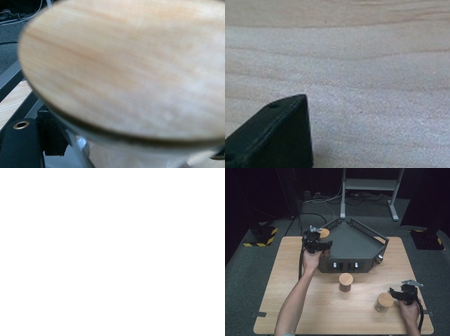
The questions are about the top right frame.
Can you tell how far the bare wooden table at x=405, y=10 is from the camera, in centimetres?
13.0
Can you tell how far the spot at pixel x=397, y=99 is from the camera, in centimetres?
11.0
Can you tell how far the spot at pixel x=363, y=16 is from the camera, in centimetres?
13.2
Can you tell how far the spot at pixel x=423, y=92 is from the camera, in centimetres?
10.9
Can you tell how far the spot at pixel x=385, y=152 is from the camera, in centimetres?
10.1
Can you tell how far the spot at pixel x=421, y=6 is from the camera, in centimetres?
12.9
